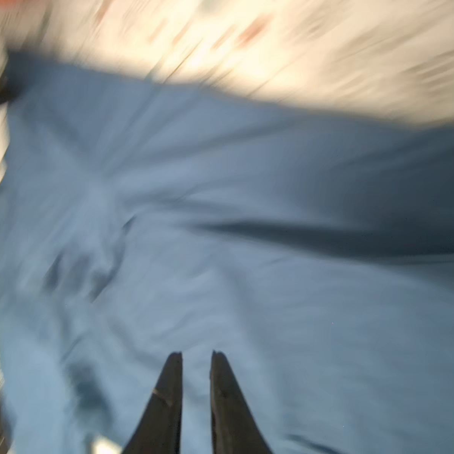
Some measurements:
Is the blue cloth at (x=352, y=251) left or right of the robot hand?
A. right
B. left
A.
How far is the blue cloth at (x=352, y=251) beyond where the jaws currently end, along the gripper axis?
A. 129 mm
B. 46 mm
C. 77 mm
C.
